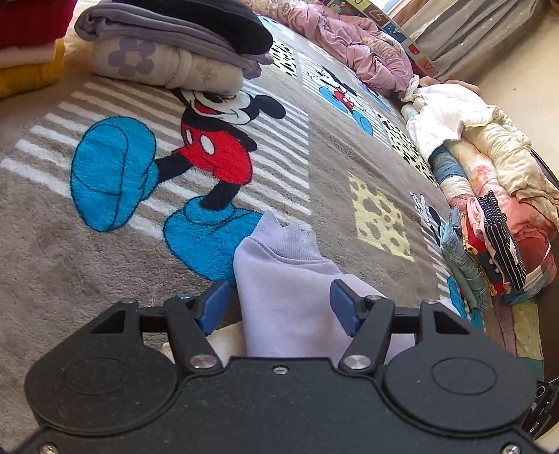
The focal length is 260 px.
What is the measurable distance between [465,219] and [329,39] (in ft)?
3.464

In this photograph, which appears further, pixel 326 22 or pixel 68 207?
pixel 326 22

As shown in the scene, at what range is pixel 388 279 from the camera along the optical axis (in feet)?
1.070

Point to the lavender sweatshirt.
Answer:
(283, 279)

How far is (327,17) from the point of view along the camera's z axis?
1054 millimetres

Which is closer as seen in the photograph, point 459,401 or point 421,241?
point 459,401

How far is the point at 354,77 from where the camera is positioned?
3.429 ft

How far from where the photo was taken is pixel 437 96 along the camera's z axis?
100.6 centimetres

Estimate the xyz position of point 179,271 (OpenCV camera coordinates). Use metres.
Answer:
(-0.072, 0.033, 0.172)

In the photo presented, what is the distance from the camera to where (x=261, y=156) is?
0.301 m

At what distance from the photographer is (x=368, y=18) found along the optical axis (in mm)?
1148

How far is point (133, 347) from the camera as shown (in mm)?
58

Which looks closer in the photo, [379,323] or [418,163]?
[379,323]

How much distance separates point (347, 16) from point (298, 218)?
156.0 cm

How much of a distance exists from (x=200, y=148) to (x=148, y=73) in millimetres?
121

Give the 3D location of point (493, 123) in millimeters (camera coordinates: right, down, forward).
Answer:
(830, -395, 704)

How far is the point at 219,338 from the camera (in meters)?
0.157

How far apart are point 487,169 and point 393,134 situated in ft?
1.242

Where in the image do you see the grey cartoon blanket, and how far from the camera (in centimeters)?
(70, 244), 13.2 centimeters
